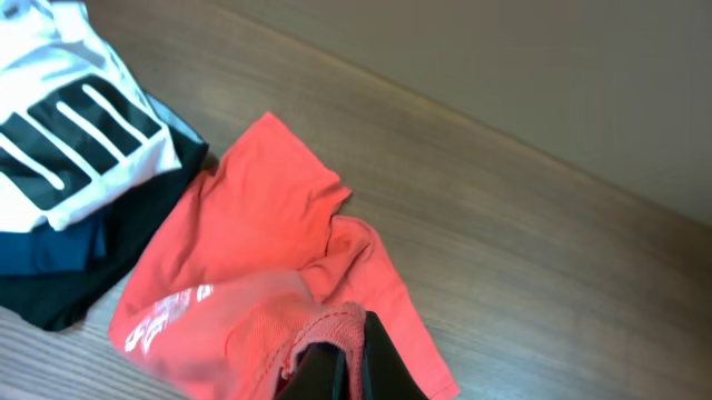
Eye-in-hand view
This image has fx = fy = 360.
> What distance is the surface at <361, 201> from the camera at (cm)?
Roughly 54.4 centimetres
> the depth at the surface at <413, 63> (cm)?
Roughly 59.2 centimetres
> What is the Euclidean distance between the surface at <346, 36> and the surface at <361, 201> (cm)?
Roughly 26.9 centimetres
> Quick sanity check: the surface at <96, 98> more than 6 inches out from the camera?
Yep
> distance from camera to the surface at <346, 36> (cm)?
Roughly 57.8 centimetres
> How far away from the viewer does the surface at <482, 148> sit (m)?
Roughly 0.653 metres
